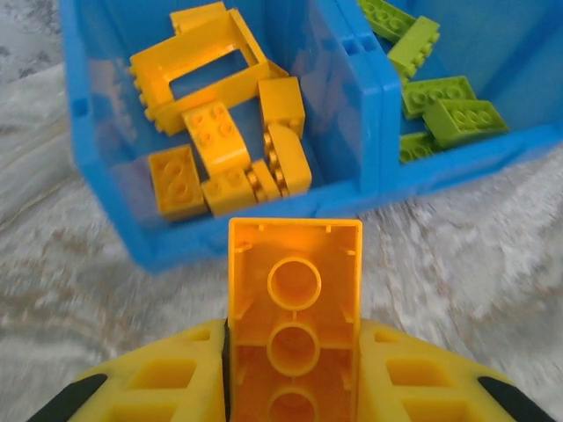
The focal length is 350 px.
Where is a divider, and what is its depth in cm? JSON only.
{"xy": [365, 115], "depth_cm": 18.3}
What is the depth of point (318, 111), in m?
0.250
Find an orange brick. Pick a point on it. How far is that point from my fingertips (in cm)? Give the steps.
Where the fingertips would meet: at (290, 341), depth ~ 9.3 cm
Orange brick: at (295, 291), depth ~ 8.6 cm
Ahead = object depth - fingertip depth = 8.6 - 9.3 = -0.7 cm
Right of the fingertips ~ 0.1 cm
Down from the fingertips ~ -1.5 cm
Distance = sqrt(ahead**2 + right**2 + down**2) = sqrt((-0.7)**2 + 0.1**2 + (-1.5)**2) = 1.7 cm
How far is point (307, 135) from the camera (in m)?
0.288
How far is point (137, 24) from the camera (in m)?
0.296
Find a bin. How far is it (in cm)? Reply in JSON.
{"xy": [177, 251], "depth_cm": 19.8}
